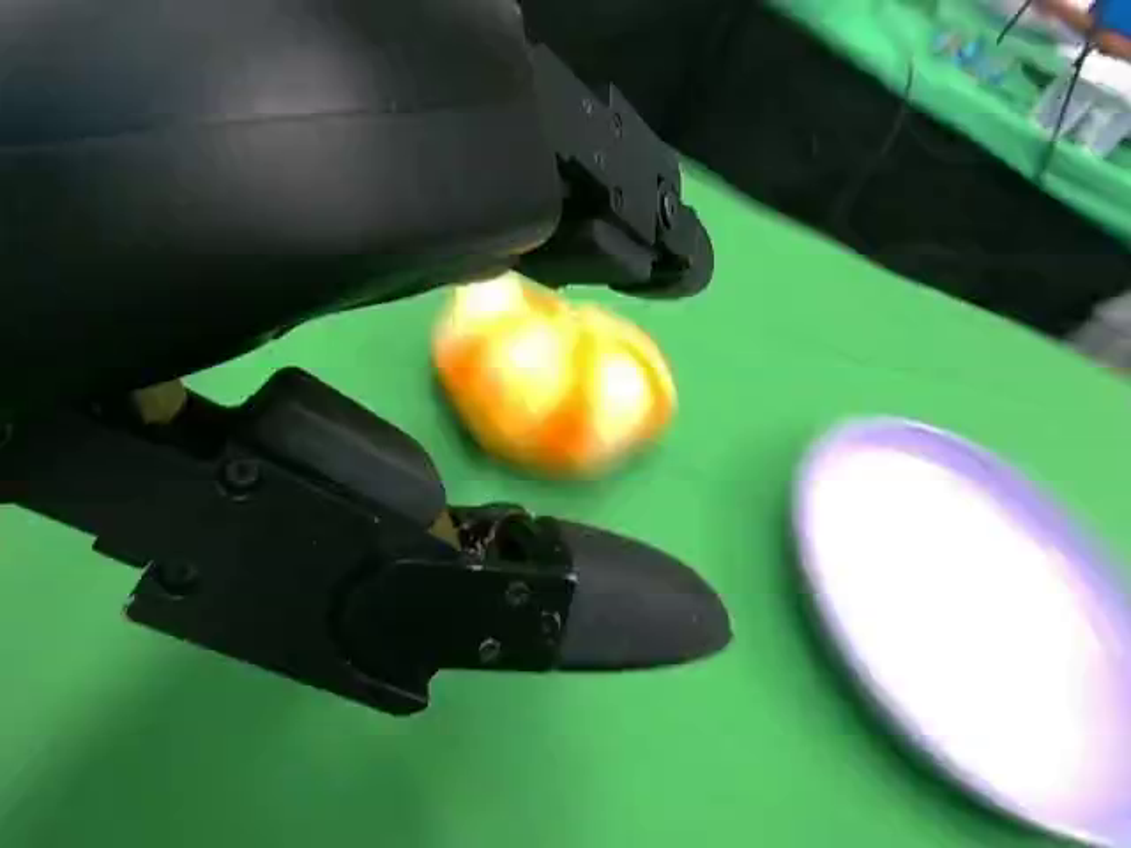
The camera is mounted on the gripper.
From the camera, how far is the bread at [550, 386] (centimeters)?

27.0 centimeters

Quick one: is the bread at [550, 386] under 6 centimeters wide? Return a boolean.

false

